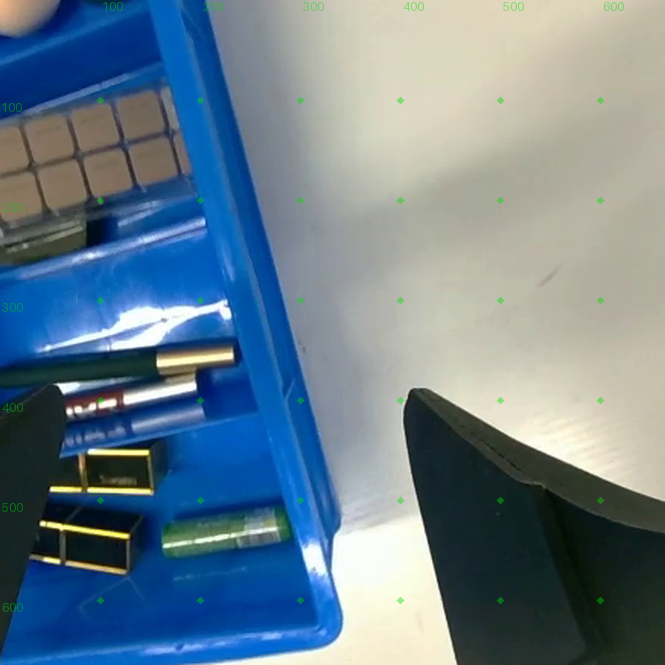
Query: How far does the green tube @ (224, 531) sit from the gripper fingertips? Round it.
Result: 17 cm
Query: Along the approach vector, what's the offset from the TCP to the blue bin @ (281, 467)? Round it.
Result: 2 cm
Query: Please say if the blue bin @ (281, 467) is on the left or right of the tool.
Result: Right
